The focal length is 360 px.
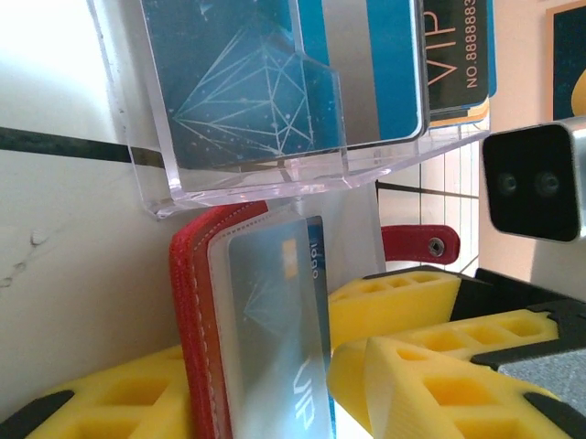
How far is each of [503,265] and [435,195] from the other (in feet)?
1.335

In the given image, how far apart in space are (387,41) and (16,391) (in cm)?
9.8

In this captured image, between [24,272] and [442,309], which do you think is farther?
[442,309]

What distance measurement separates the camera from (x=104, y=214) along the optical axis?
0.259 feet

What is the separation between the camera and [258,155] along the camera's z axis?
82 mm

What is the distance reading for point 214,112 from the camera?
0.080m

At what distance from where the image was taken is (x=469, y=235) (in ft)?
1.755

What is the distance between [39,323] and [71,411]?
0.020 metres

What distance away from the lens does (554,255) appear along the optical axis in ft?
0.469

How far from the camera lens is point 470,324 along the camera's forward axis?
10.4cm

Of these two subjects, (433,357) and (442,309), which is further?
(442,309)

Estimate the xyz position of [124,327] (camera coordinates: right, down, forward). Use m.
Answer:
(-0.038, 0.024, 0.083)

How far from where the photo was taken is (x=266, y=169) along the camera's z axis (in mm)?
89

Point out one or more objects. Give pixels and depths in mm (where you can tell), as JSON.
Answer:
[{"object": "red snap strap", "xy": [417, 245]}, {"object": "spare cards", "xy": [248, 74], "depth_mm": 77}]

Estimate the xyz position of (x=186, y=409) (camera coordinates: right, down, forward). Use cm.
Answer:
(-1.9, 3.3, 6.4)

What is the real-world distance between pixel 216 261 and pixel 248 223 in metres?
0.017

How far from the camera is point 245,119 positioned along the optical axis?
8.0cm

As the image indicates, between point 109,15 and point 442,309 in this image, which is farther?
point 442,309
